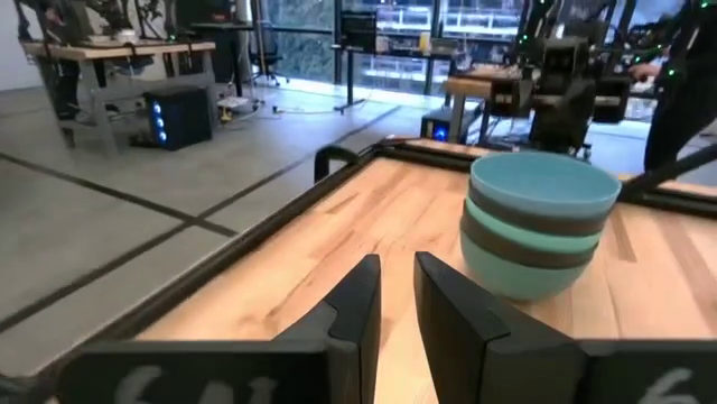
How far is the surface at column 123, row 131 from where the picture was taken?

It's 3.601 m away.

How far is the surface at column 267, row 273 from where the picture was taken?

It's 0.461 m away.

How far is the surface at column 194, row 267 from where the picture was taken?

It's 0.442 m away.

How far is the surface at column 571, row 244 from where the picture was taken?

It's 0.348 m away.

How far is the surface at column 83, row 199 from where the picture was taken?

It's 2.472 m away.

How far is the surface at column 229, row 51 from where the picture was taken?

It's 4.326 m away.

